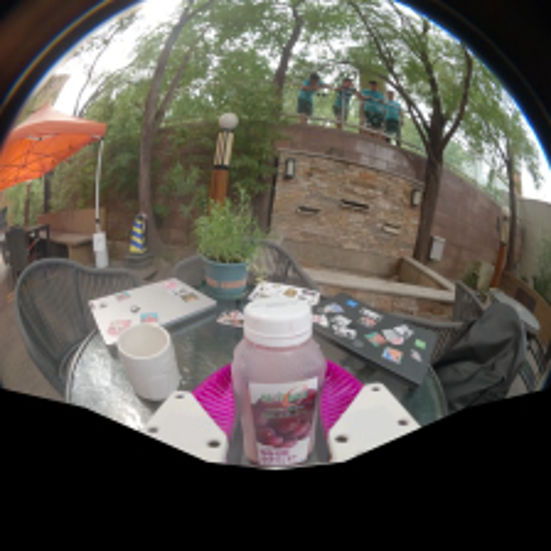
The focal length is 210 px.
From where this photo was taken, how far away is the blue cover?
no blue cover in this image
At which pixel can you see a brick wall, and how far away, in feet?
(370, 210), 10.1 ft
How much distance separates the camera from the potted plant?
1.9 ft
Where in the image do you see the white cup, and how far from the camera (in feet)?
(148, 357), 0.7 ft
